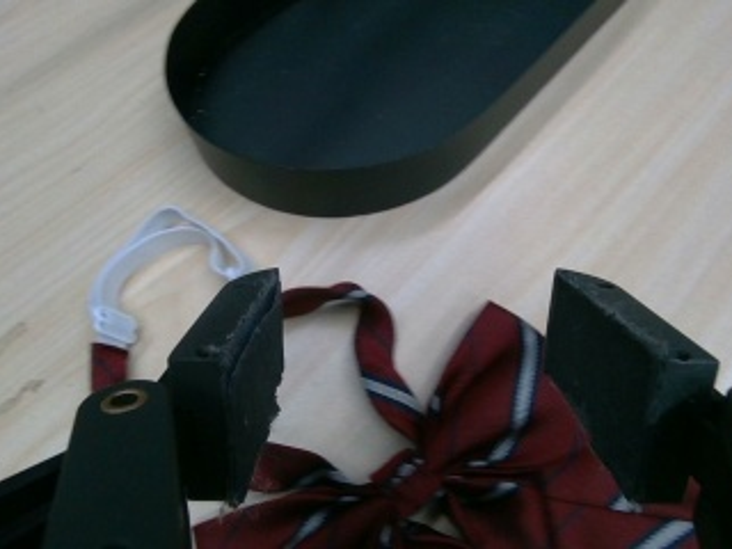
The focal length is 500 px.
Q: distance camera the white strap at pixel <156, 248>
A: Estimated at 0.204 m.
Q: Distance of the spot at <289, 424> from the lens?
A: That's 0.169 m.
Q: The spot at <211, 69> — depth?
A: 0.256 m from the camera.
